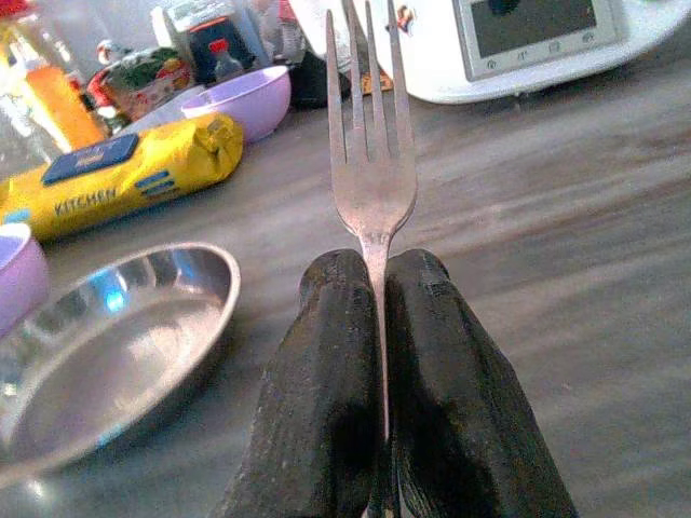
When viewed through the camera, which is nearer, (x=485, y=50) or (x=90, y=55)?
(x=485, y=50)

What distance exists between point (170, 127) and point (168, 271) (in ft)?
0.72

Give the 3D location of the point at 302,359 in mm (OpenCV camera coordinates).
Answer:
(-6, 15, 62)

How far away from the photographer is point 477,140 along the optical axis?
342mm

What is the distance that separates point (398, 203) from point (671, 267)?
14.0 centimetres

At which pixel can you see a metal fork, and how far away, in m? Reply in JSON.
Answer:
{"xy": [369, 162], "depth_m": 0.120}

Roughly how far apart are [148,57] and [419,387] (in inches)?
24.49

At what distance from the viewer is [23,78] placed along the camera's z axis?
50.1 centimetres

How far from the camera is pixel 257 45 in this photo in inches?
23.89

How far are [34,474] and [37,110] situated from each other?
1.668 ft

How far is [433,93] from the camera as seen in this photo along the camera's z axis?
14.65 inches

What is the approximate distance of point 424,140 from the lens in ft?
1.22

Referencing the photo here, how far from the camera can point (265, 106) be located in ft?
1.63

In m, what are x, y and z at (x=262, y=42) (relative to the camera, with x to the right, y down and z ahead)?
(-0.115, -0.296, 0.605)

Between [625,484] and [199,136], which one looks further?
[199,136]

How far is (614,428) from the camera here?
0.14m

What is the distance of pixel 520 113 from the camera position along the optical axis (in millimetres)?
358

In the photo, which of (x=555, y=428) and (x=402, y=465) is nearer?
(x=402, y=465)
